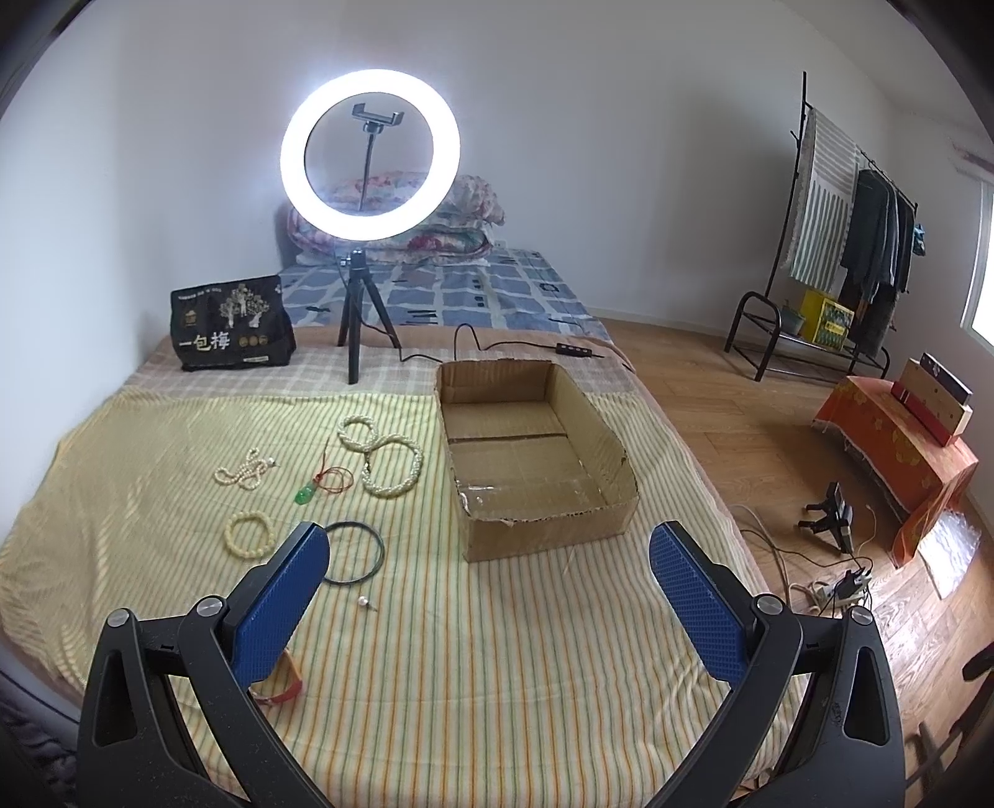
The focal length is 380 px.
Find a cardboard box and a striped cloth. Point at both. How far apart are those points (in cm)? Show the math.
Cardboard box: at (543, 475), depth ≈ 41.9 cm
Striped cloth: at (553, 680), depth ≈ 23.6 cm
Gap across the image ≈ 13.3 cm
Depth gap = 41.9 - 23.6 = 18.3 cm
Distance = √(gap across the image² + depth gap²) = √(13.3² + 18.3²) = 22.6 cm
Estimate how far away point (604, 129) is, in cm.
133.6
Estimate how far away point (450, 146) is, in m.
0.413
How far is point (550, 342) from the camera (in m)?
0.735
